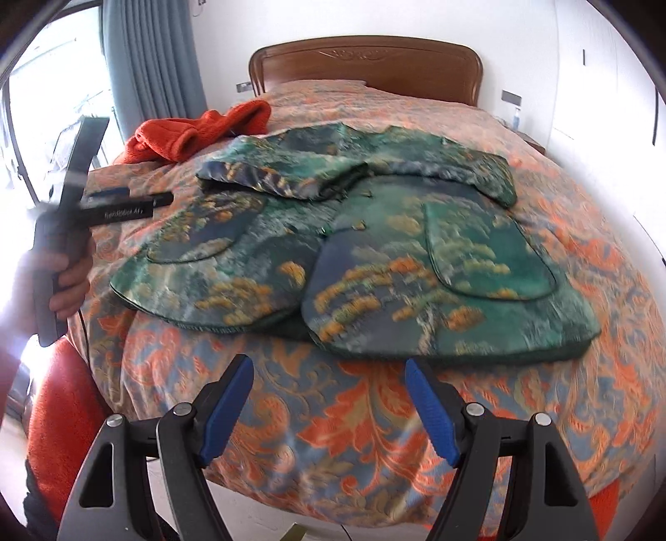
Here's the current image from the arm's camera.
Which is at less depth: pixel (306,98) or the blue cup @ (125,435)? I don't see the blue cup anywhere in the frame.
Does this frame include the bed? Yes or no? Yes
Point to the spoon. This image doesn't seem to have a spoon in it.
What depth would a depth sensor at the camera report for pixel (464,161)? 14.5 inches
